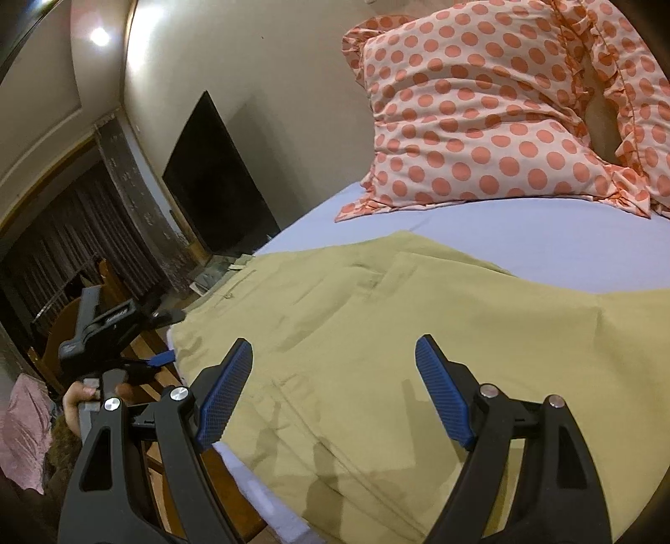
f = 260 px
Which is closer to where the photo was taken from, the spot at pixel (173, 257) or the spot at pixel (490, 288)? The spot at pixel (490, 288)
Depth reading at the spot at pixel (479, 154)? ~11.5 in
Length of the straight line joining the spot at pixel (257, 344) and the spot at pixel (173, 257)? ~128.4 in
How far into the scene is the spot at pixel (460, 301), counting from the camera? ~7.4 in
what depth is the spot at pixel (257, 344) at ~10.2 in
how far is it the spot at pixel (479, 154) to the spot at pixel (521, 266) ~7.3 in
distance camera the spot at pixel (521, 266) ~7.7 in
